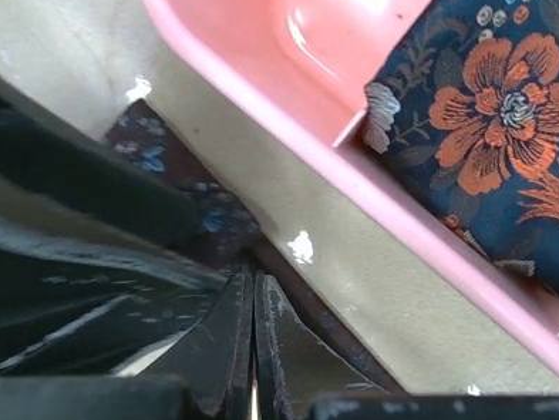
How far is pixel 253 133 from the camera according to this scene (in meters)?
0.201

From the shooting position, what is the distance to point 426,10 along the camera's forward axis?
105mm

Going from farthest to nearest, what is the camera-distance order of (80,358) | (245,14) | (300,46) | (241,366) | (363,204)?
(300,46), (245,14), (80,358), (363,204), (241,366)

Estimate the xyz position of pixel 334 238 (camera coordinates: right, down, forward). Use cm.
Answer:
(2.0, 1.0, 20.1)

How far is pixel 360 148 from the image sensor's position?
12.8 centimetres

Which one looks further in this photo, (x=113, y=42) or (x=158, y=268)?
(x=113, y=42)

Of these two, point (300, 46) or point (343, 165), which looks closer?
point (343, 165)

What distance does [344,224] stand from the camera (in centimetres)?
19.9

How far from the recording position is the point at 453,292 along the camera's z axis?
195mm

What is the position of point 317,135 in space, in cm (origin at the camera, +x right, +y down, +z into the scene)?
(0.8, -1.5, 11.4)

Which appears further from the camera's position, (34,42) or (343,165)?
(34,42)

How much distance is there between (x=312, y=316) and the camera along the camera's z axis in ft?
0.655

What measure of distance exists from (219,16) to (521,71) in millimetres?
72

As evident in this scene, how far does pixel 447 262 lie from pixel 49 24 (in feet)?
0.581

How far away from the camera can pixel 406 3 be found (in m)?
0.180

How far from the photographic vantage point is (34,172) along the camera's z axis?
0.141 meters

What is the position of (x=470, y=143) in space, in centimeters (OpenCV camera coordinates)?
(3.9, -1.4, 11.6)

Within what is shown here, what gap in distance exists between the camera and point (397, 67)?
0.108 meters

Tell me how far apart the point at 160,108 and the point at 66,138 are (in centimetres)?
6.9

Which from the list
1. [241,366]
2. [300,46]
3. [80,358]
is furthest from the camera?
[300,46]

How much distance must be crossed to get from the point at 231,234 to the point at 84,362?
64 millimetres

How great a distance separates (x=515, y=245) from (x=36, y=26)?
188 millimetres

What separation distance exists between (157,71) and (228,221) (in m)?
0.066
